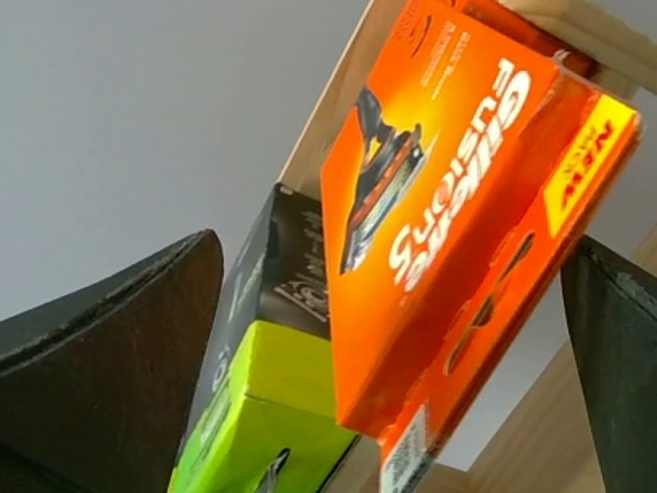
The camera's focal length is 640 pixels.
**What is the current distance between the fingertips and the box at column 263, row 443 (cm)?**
The box at column 263, row 443 is located 15.1 cm from the end effector's fingertips.

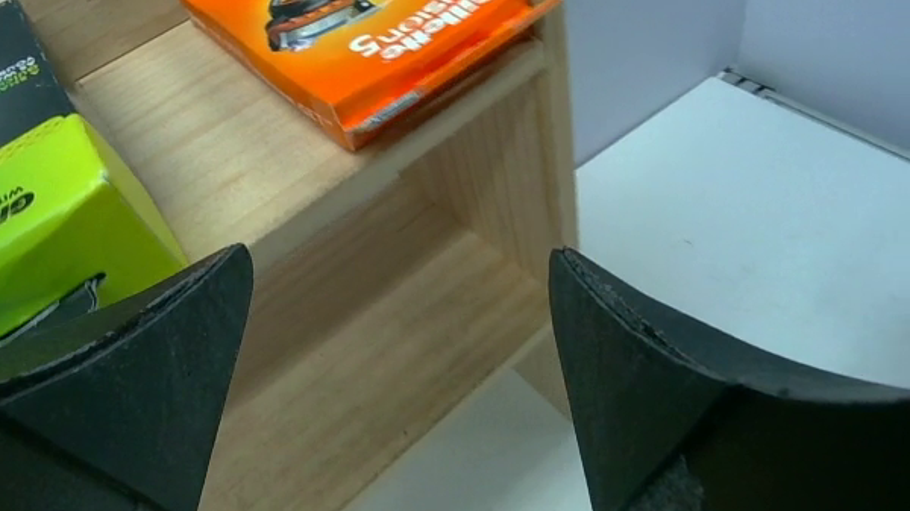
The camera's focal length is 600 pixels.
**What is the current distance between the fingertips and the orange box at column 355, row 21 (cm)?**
The orange box at column 355, row 21 is located 14.1 cm from the end effector's fingertips.

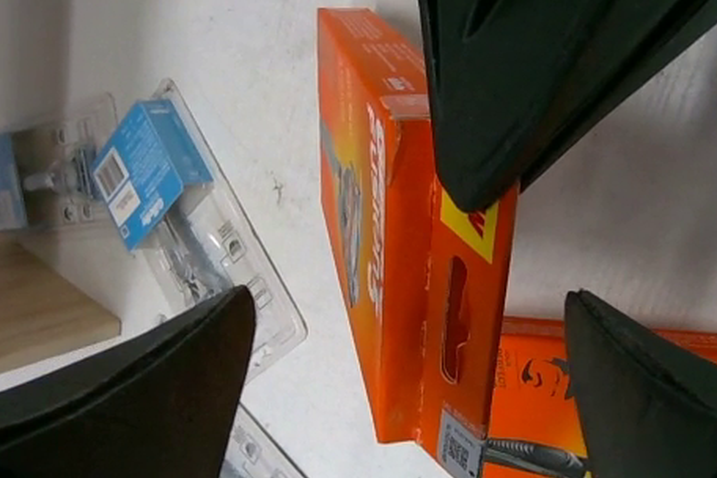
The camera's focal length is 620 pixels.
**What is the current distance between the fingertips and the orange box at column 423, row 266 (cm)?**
The orange box at column 423, row 266 is located 0.8 cm from the end effector's fingertips.

